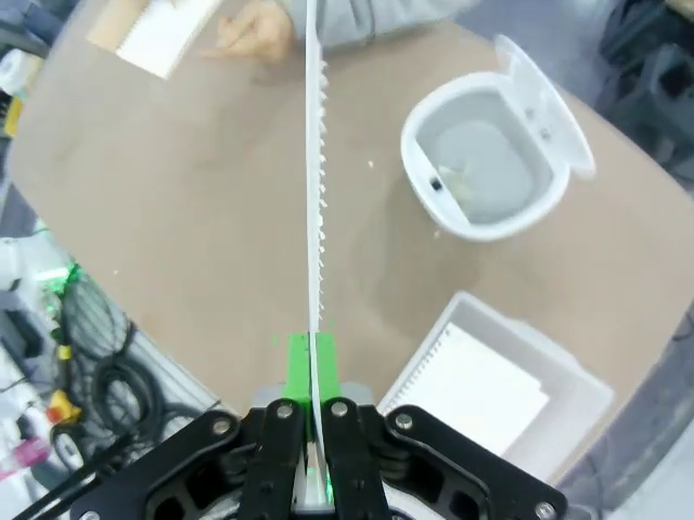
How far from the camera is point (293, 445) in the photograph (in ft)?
0.30

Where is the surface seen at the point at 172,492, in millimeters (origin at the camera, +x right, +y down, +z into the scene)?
(-42, 54, 78)

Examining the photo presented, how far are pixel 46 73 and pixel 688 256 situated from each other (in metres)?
1.17

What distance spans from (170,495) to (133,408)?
0.82 meters

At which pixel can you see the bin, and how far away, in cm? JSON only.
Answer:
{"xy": [415, 134], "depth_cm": 31.3}

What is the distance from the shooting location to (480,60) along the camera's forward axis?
0.41m

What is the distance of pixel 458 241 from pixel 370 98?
202 millimetres

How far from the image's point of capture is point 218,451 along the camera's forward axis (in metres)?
0.09

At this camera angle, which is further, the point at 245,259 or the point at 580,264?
the point at 245,259

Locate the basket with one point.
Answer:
[575,380]

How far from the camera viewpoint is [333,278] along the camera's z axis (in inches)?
18.61

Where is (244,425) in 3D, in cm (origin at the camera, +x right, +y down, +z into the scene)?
(-2.9, 4.4, 10.3)

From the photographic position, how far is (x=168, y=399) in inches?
28.31

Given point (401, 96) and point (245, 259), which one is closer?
point (401, 96)

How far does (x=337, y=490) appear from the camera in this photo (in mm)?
75

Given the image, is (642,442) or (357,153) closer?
(357,153)

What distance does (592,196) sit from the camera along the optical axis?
0.40 m

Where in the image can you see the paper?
(316, 161)

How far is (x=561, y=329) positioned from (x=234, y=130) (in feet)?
1.59

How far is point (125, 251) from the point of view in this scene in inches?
21.40
